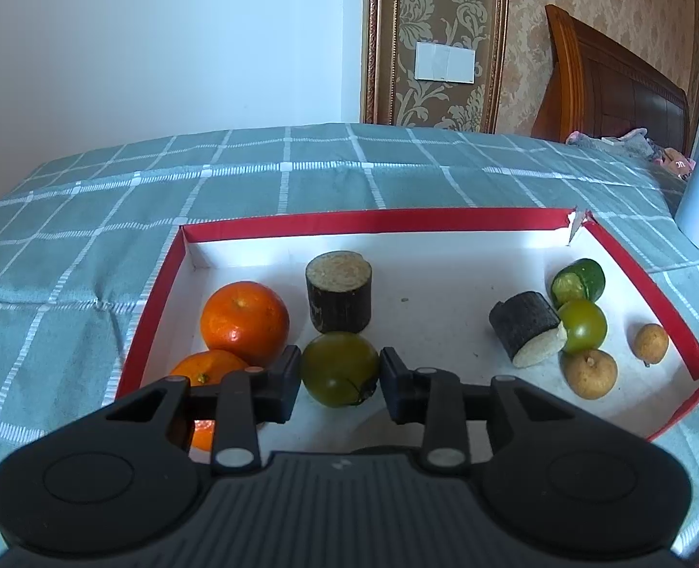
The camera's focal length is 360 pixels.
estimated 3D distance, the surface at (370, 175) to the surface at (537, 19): 36.5 inches
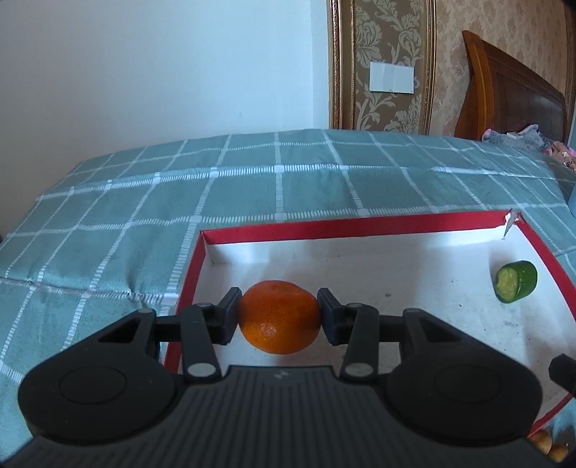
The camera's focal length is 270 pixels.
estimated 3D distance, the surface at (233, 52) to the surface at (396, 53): 18.3 inches
